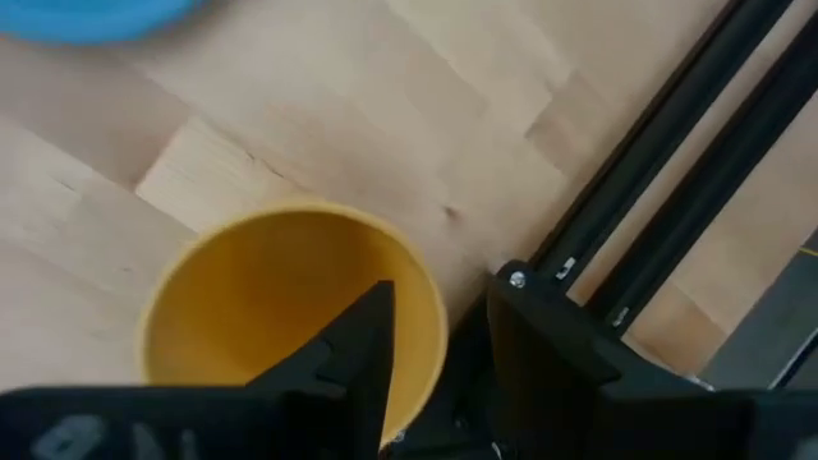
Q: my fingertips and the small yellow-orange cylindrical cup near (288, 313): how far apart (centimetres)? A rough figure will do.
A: 13 cm in a straight line.
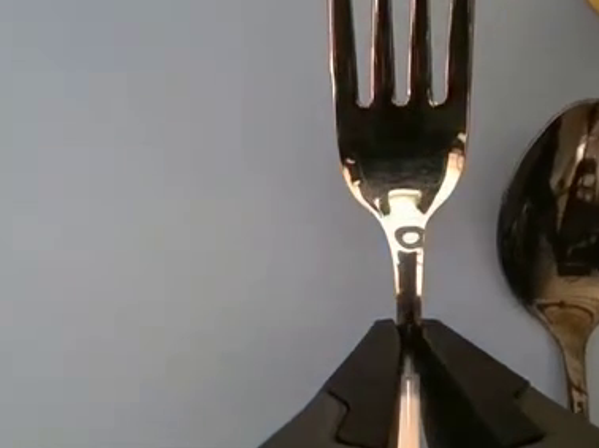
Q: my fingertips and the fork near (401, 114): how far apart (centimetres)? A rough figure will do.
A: 5 cm in a straight line.
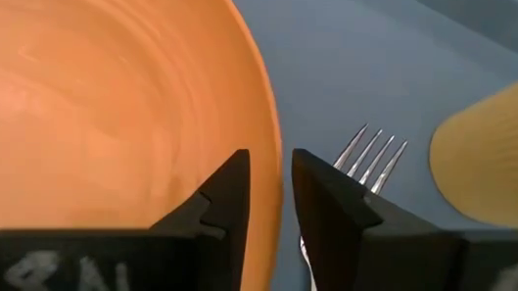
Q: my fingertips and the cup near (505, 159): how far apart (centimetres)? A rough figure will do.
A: 9 cm in a straight line.
